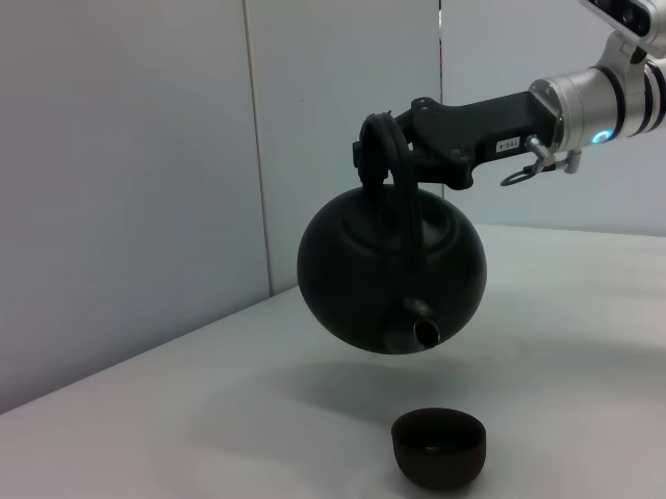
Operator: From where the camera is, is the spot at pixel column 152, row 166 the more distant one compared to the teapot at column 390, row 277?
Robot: Yes.
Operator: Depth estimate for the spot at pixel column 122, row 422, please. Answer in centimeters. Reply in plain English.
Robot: Measured from the camera, the spot at pixel column 122, row 422 is 44.5 cm away.
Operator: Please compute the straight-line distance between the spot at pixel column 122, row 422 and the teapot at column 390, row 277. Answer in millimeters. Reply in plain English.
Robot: The spot at pixel column 122, row 422 and the teapot at column 390, row 277 sit about 223 mm from each other.
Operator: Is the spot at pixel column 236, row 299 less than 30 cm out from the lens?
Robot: No.
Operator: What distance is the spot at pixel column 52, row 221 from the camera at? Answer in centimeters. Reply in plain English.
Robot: The range from the camera to the spot at pixel column 52, row 221 is 49.5 cm.
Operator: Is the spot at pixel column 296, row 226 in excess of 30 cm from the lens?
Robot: Yes.
